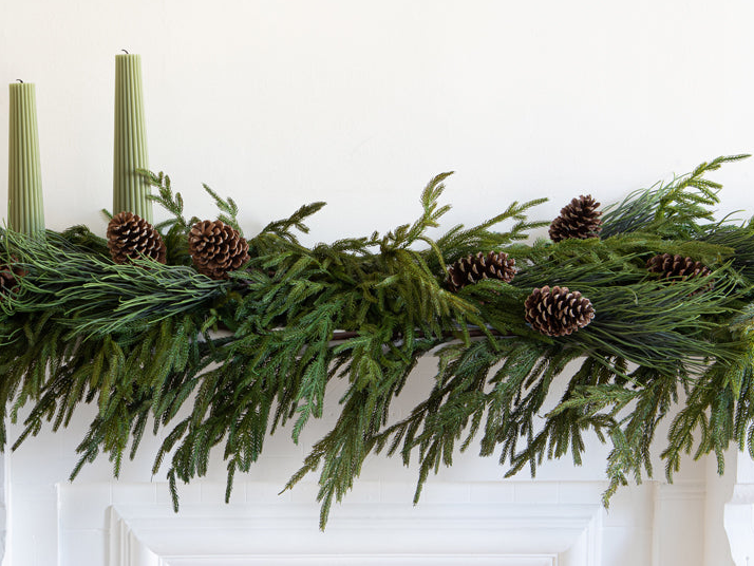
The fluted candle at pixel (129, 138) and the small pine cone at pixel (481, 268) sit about 0.5 metres from each other.
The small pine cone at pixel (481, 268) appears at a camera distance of 1.2 metres.
